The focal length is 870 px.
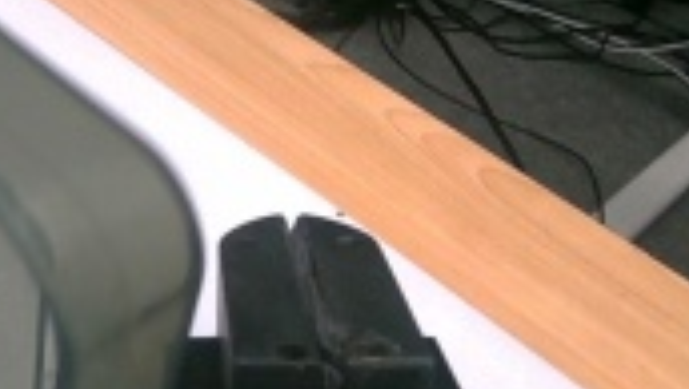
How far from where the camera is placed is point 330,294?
91 mm

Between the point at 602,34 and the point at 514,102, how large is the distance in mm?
338

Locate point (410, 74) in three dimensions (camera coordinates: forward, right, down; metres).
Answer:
(1.593, 0.111, -0.212)

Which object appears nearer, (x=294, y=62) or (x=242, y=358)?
(x=242, y=358)

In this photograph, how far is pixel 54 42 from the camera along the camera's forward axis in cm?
33.6

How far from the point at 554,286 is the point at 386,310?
0.26 meters

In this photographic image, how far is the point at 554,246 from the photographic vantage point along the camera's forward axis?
34.8 cm

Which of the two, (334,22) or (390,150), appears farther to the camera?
(334,22)

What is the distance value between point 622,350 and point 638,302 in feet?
0.09

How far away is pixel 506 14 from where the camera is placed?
1823 millimetres

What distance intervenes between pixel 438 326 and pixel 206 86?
157mm

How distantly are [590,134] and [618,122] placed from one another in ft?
0.26

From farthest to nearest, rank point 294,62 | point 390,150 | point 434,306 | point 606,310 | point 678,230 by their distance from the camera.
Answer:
point 678,230, point 294,62, point 390,150, point 606,310, point 434,306

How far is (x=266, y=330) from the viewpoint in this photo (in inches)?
3.31

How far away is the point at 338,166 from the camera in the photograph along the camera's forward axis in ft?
1.16

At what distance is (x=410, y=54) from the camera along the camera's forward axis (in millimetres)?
1635

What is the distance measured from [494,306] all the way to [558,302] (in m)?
0.03

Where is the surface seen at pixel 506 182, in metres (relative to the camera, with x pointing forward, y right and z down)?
(0.370, 0.065, -0.005)

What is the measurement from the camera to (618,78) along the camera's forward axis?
1743 mm

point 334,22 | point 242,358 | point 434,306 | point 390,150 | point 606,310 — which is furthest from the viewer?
point 334,22

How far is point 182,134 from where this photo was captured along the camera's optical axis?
0.31 metres

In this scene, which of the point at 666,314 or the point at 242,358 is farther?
the point at 666,314

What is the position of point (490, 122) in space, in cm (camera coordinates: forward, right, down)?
(154.2, 24.2, -12.1)
